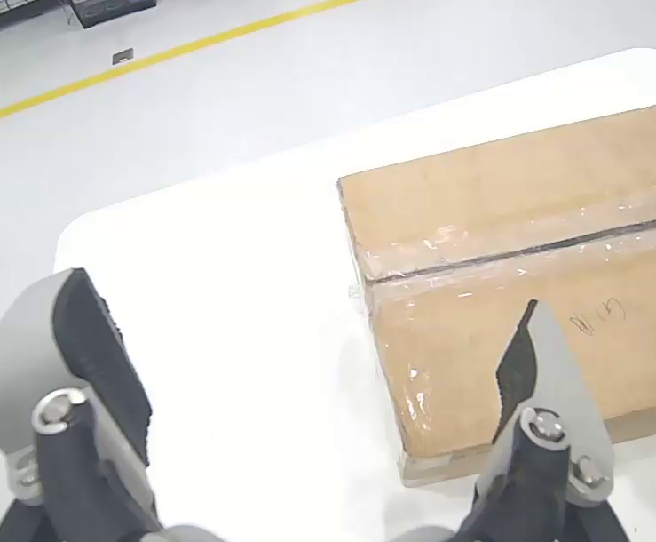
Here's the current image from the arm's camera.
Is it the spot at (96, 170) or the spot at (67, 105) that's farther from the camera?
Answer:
spot at (67, 105)
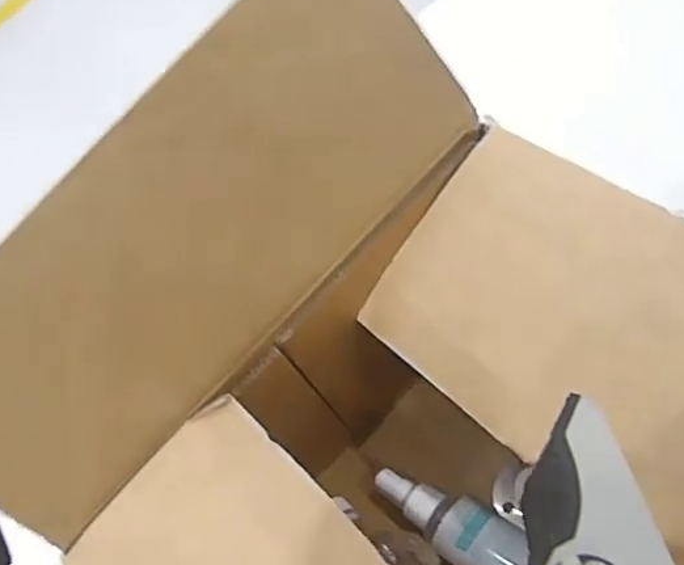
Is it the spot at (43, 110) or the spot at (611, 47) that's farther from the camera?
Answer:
spot at (43, 110)
